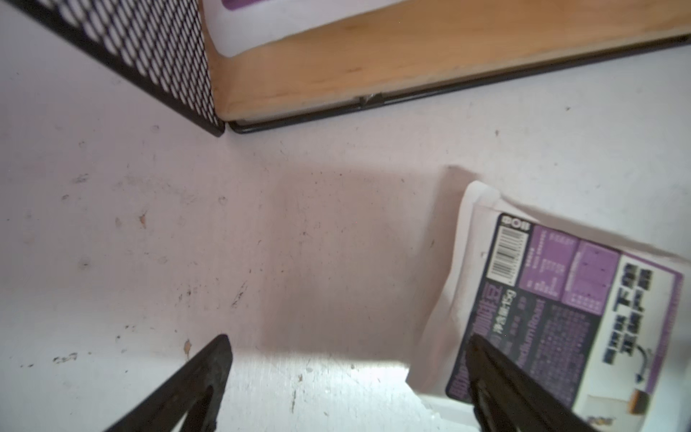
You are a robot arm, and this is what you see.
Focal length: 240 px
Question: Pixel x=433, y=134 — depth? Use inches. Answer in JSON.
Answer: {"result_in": 5}

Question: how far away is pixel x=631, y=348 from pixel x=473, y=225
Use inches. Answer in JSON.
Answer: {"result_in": 3}

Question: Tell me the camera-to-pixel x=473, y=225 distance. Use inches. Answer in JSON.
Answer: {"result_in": 4}

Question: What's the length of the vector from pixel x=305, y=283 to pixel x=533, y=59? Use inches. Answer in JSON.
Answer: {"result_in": 5}

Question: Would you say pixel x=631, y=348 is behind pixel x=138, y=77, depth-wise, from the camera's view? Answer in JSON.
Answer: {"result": true}

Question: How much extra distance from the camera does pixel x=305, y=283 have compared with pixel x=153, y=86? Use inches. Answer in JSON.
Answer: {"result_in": 2}

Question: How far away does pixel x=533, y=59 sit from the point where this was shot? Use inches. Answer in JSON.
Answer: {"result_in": 4}

